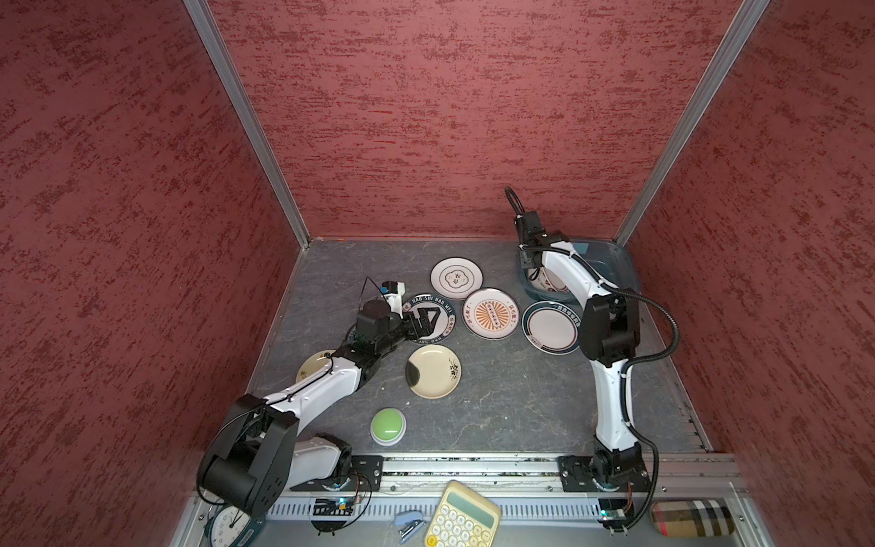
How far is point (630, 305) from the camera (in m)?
0.59
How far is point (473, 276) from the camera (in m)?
1.13
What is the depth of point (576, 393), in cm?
88.5
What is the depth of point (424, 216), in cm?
120.1
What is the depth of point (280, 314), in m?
1.09
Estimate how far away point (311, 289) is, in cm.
109.8
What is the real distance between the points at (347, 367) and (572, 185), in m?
0.90
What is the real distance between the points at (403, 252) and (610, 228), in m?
0.78
